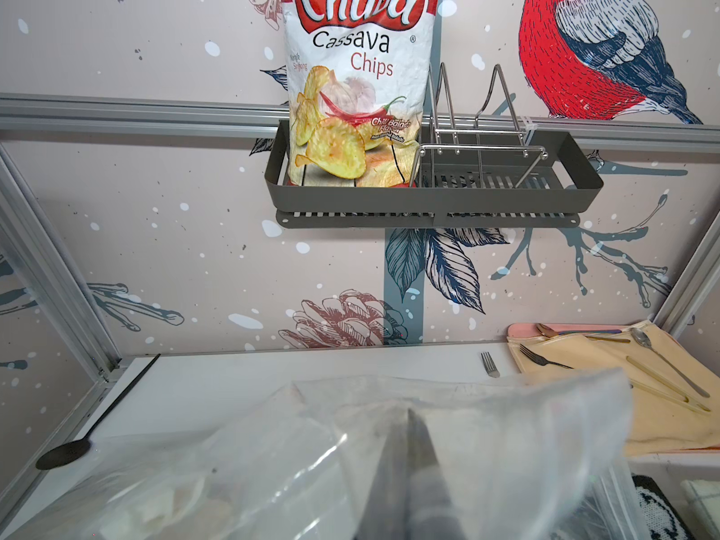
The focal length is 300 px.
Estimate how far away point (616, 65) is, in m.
0.453
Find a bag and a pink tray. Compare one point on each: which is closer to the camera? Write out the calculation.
Bag: at (357, 43), depth ~ 28.9 cm
Pink tray: at (521, 330), depth ~ 68.3 cm
Compare the depths: 28.9 < 68.3
Answer: bag
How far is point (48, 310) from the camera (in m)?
0.500
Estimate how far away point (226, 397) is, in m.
0.529
